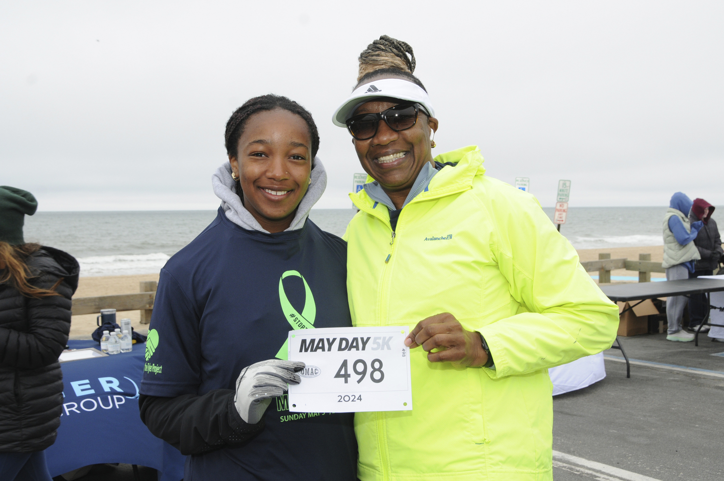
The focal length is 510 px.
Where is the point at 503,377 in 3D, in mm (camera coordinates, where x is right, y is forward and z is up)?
(471, 1685, -455)

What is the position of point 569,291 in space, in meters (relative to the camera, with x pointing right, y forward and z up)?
(0.69, 1.67, -0.17)

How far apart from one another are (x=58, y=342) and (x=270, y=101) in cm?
196

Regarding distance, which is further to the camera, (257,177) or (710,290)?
(710,290)

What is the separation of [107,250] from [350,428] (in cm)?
4197

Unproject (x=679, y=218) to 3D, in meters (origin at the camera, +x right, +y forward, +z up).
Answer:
(5.51, 8.78, 0.38)

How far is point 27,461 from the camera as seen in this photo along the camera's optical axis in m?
2.82

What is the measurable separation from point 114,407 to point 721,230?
6021 cm

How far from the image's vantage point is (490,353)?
1581 mm

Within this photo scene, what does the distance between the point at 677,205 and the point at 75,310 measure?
9.73 m

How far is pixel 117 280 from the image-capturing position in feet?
73.8

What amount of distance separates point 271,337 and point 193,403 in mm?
309

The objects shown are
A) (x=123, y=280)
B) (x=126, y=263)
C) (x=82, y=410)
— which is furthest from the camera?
(x=126, y=263)

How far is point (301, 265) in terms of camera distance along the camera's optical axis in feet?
6.11

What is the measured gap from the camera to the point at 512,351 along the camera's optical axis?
1576 millimetres

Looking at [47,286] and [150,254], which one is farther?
[150,254]

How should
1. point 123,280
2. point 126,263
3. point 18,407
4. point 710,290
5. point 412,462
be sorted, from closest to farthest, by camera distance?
1. point 412,462
2. point 18,407
3. point 710,290
4. point 123,280
5. point 126,263

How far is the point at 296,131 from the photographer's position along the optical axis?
186cm

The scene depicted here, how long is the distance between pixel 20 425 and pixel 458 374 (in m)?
2.43

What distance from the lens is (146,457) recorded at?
3512 mm

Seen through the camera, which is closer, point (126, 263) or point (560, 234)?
point (560, 234)

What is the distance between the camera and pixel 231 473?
164 cm

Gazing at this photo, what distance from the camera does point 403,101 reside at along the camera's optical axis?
1.98m
